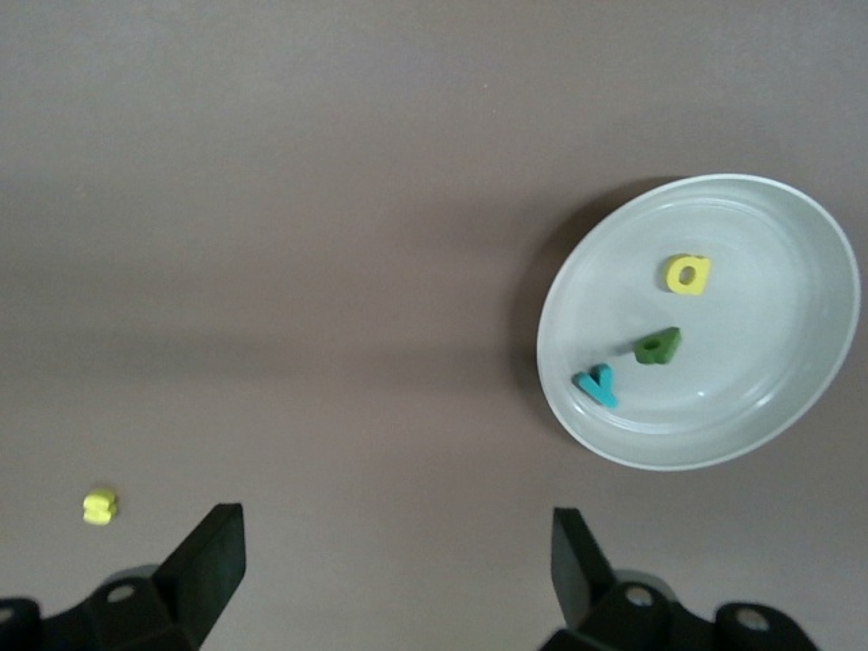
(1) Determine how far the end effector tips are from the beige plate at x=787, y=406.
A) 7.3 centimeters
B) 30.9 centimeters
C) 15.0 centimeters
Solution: B) 30.9 centimeters
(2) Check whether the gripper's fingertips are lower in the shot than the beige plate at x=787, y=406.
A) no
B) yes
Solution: B) yes
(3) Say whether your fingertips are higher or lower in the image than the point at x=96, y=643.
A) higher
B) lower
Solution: A) higher
